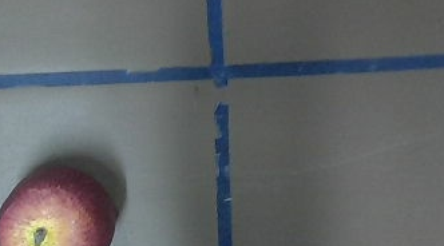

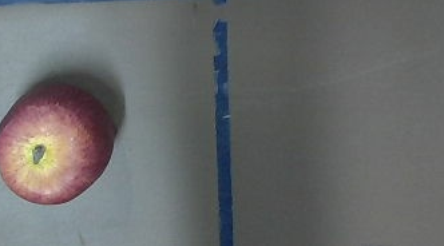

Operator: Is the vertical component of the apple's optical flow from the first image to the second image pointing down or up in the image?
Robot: Up
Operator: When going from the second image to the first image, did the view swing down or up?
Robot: Up
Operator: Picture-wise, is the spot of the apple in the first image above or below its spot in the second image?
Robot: Below
